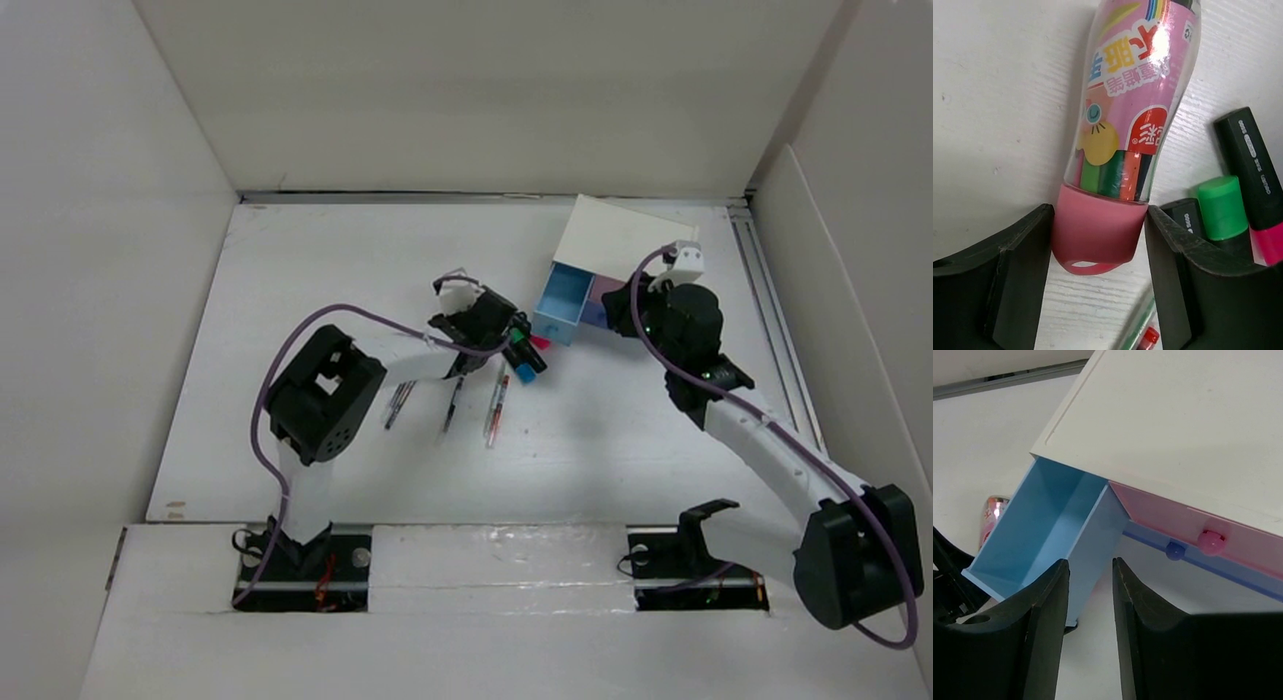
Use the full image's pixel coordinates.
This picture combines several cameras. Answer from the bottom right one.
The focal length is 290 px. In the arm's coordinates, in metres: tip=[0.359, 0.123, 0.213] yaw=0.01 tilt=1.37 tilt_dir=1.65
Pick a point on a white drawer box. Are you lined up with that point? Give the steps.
White drawer box: at (1216, 430)
Where the gripper would land if lowered vertically: (1107, 579)
Offset right in the image: about 0.078 m
Offset up in the image: about 0.089 m
Image right, in the arm's axes = (cos(yaw), sin(yaw)) = (cos(0.01), sin(0.01)) = (1.000, 0.010)
Image up, in the arm's axes = (-sin(yaw), cos(yaw)) = (-0.010, 1.000)
Move = offset right * image right + offset up * image up = 0.078 * (1.000, 0.010) + 0.089 * (-0.010, 1.000) = (0.077, 0.090) m
Target = tip + move = (0.359, 0.123) + (0.077, 0.090) = (0.436, 0.213) m
Length of the move = sqrt(0.077^2 + 0.090^2) = 0.118 m
Lined up (within 0.02 m)? 0.118 >= 0.02, so no
